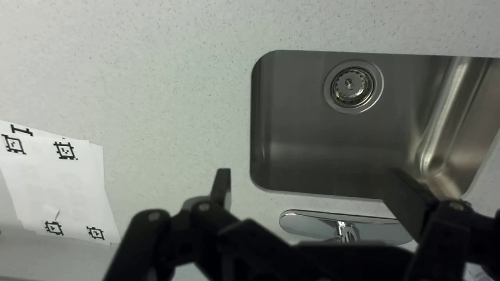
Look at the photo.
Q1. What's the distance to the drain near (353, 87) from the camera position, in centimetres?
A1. 58.9

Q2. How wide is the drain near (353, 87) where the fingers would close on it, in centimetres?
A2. 11.7

